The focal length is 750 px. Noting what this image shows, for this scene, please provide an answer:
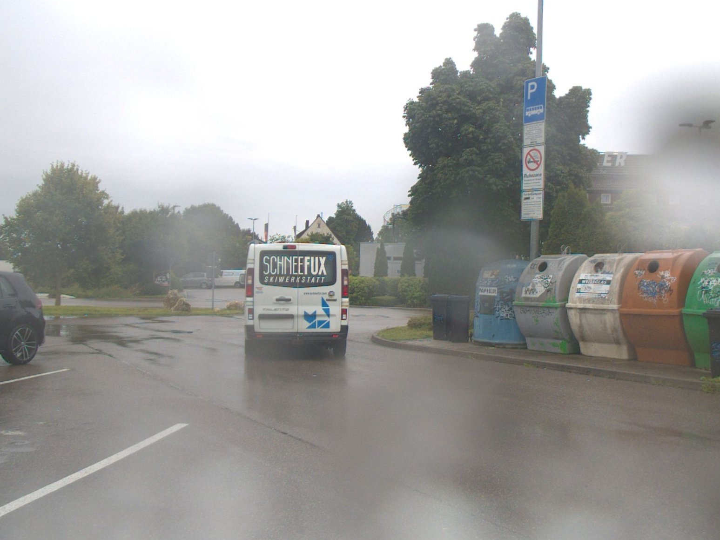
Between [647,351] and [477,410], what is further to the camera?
[647,351]

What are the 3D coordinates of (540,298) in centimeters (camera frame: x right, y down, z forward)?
(318, 48, 1321)

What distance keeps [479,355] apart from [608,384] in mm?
3309

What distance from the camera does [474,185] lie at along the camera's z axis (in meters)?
17.4

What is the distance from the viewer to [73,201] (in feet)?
95.3

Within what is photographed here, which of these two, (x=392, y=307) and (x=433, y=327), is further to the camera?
(x=392, y=307)

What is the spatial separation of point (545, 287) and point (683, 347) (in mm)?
2581

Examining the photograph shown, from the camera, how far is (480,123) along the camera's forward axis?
17.8 m

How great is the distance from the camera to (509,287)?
14.2 meters

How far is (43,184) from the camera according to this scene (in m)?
29.7

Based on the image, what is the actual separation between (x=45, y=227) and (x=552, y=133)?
1951 centimetres

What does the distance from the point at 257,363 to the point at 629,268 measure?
6.33m

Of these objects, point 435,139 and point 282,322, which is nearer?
point 282,322

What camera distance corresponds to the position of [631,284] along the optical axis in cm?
1185

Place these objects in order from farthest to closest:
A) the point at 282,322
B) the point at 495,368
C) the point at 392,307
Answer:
the point at 392,307 > the point at 282,322 > the point at 495,368

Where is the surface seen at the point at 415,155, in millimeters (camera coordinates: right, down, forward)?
(1456, -2853, 19718)

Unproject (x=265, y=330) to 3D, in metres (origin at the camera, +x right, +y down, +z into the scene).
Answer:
(-1.60, 0.98, 12.79)

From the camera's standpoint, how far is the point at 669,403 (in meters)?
8.78

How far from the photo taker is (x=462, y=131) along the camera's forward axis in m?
18.3

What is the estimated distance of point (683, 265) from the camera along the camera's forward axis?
446 inches

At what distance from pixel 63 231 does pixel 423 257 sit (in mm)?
25282

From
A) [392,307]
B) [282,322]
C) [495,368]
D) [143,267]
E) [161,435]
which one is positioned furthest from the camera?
[143,267]

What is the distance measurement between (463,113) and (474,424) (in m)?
11.8
